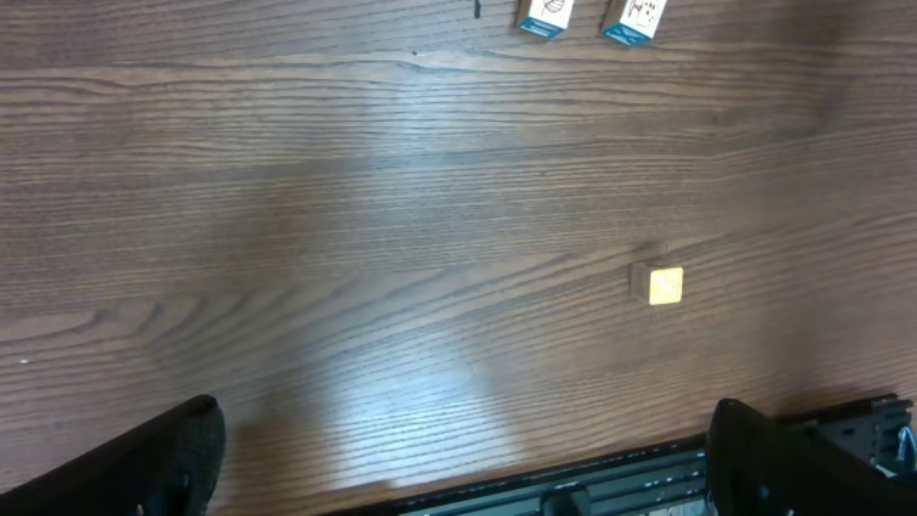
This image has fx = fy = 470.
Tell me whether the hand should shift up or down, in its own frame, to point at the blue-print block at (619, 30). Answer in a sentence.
Go up.

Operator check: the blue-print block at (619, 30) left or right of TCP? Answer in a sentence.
Pretty sure it's right.

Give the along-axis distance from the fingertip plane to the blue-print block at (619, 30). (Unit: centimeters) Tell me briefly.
Estimated 32 centimetres.

